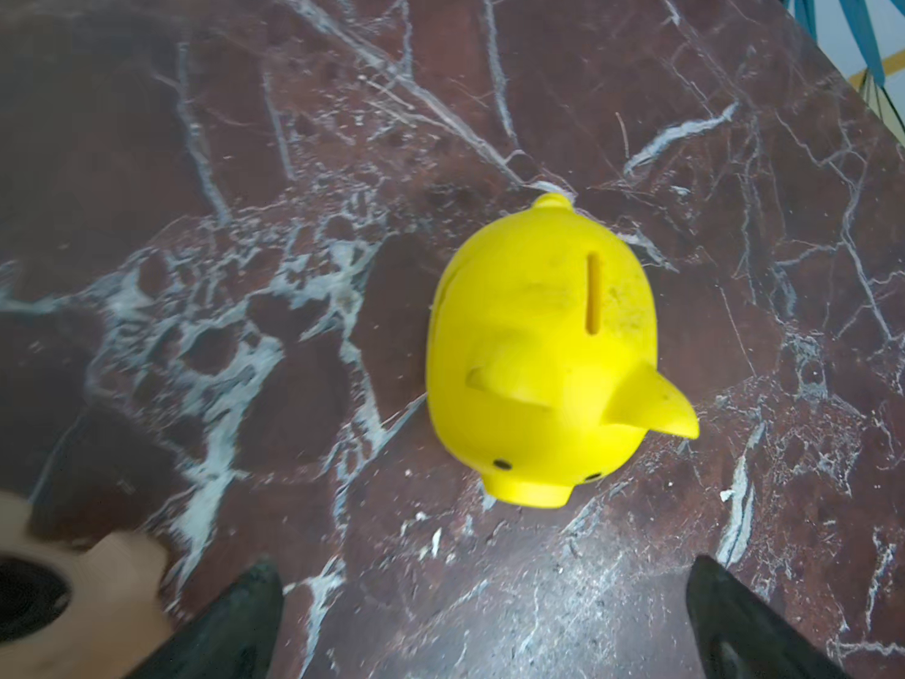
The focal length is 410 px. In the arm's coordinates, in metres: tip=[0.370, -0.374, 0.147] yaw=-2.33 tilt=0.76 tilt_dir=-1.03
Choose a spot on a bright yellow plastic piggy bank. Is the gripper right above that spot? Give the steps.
Bright yellow plastic piggy bank: at (547, 387)
Where the gripper would land: (422, 509)
Gap right in the picture ≈ 0.027 m
Gap up in the picture ≈ 0.045 m
Picture right, in the arm's axes = (cos(yaw), sin(yaw)) = (cos(-2.33), sin(-2.33)) = (-0.688, -0.725)
Picture up, in the arm's axes = (-sin(yaw), cos(yaw)) = (0.725, -0.688)
Move = gap right × picture right + gap up × picture up = 0.027 × (-0.688, -0.725) + 0.045 × (0.725, -0.688) = (0.014, -0.051) m
Target = tip + move = (0.370, -0.374) + (0.014, -0.051) = (0.384, -0.425) m
Distance to move = √(0.014² + (-0.051)²) = 0.053 m
Lined up (within 0.02 m)? 0.053 ≥ 0.02, so no
